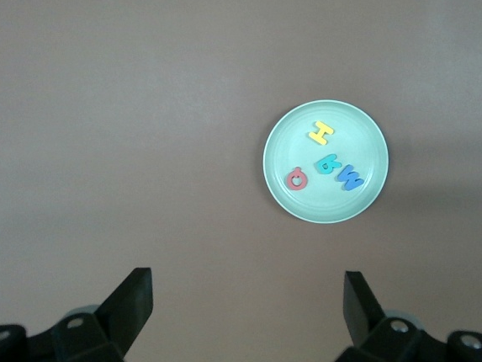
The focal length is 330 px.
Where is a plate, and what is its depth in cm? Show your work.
Position in the image: (325, 155)
Edges: (263, 161), (388, 161)
Apparent size = 388 − 263 = 125 px
Real size ≈ 19.8 cm
Distance = focal length × real size / apparent size = 330 × 19.8 / 125 = 52.3 cm
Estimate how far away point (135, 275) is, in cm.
13.8
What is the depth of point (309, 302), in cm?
58.1
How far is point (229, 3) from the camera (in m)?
0.522
